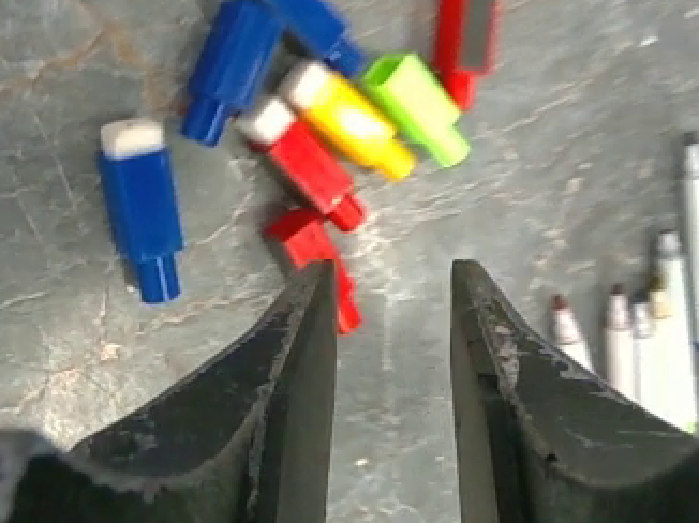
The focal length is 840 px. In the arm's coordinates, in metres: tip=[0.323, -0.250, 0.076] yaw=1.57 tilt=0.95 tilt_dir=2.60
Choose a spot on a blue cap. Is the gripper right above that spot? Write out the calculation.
Blue cap: pixel (309, 18)
Where the gripper would land: (229, 228)
Error right in the image: about 0.015 m
Error up in the image: about 0.050 m
Image right, in the arm's axes = (cos(yaw), sin(yaw)) = (cos(1.57), sin(1.57)) = (0.001, 1.000)
Image up, in the arm's axes = (-sin(yaw), cos(yaw)) = (-1.000, 0.001)
Move = error right * image right + error up * image up = 0.015 * (0.001, 1.000) + 0.050 * (-1.000, 0.001) = (-0.050, 0.015) m
Target = tip + move = (0.323, -0.250) + (-0.050, 0.015) = (0.273, -0.235) m
Length of the move = sqrt((-0.050)^2 + 0.015^2) = 0.052 m
Lined up (within 0.02 m)? 0.052 >= 0.02, so no
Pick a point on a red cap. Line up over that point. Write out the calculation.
Red cap: pixel (299, 228)
Where the gripper would land: (229, 228)
Error right in the image: about 0.013 m
Error up in the image: about 0.000 m
Image right, in the arm's axes = (cos(yaw), sin(yaw)) = (cos(1.57), sin(1.57)) = (0.001, 1.000)
Image up, in the arm's axes = (-sin(yaw), cos(yaw)) = (-1.000, 0.001)
Move = error right * image right + error up * image up = 0.013 * (0.001, 1.000) + 0.000 * (-1.000, 0.001) = (0.000, 0.013) m
Target = tip + move = (0.323, -0.250) + (0.000, 0.013) = (0.323, -0.237) m
Length of the move = sqrt(0.000^2 + 0.013^2) = 0.013 m
Lined up before the move (within 0.02 m)? 0.013 < 0.02, so yes
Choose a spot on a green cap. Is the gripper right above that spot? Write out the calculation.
Green cap: pixel (399, 82)
Where the gripper would land: (229, 228)
Error right in the image: about 0.041 m
Error up in the image: about 0.035 m
Image right, in the arm's axes = (cos(yaw), sin(yaw)) = (cos(1.57), sin(1.57)) = (0.001, 1.000)
Image up, in the arm's axes = (-sin(yaw), cos(yaw)) = (-1.000, 0.001)
Move = error right * image right + error up * image up = 0.041 * (0.001, 1.000) + 0.035 * (-1.000, 0.001) = (-0.035, 0.041) m
Target = tip + move = (0.323, -0.250) + (-0.035, 0.041) = (0.288, -0.209) m
Length of the move = sqrt((-0.035)^2 + 0.041^2) = 0.054 m
Lined up (within 0.02 m)? 0.054 >= 0.02, so no
